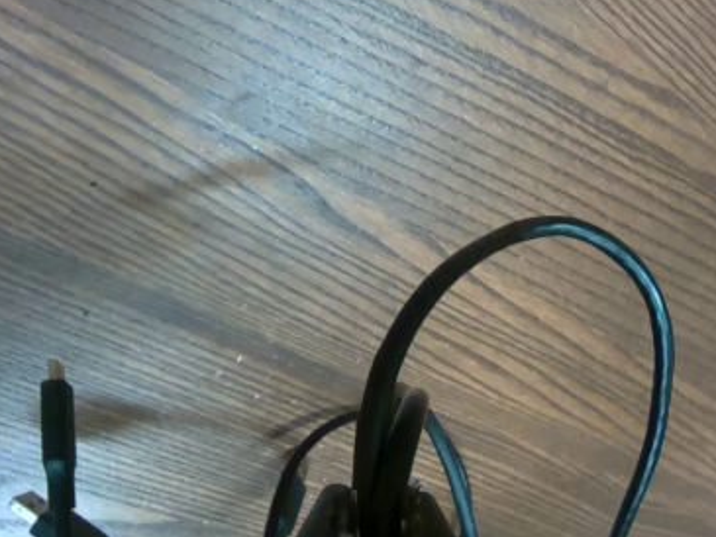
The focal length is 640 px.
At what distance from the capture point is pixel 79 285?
0.803 feet

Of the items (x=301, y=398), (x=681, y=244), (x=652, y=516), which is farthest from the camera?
(x=652, y=516)

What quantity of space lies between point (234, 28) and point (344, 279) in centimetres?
10.8

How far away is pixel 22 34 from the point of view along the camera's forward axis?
220 mm

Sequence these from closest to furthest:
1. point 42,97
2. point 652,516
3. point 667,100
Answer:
point 42,97 < point 667,100 < point 652,516

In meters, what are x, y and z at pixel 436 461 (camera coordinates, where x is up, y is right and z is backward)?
(-0.098, 0.040, -0.318)

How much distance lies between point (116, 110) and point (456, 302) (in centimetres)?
16.3

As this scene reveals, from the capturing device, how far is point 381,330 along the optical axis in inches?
11.39

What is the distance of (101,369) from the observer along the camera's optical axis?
255mm

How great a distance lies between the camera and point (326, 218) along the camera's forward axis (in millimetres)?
268

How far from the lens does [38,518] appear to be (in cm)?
26.1

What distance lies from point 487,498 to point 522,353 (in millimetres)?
84

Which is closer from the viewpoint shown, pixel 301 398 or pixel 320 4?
pixel 320 4

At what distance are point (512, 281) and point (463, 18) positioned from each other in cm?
12.0

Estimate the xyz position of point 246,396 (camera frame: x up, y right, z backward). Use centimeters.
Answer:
(-5.6, -4.8, -27.7)

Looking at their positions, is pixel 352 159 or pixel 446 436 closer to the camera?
pixel 352 159

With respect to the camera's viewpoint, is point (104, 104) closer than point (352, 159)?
Yes

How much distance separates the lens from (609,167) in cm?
30.6

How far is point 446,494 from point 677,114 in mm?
225

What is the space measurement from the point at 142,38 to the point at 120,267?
0.084 m

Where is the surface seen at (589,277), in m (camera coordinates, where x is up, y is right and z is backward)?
(-0.005, 0.118, -0.319)

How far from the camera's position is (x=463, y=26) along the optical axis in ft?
0.873

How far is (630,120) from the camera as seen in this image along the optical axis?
11.93 inches
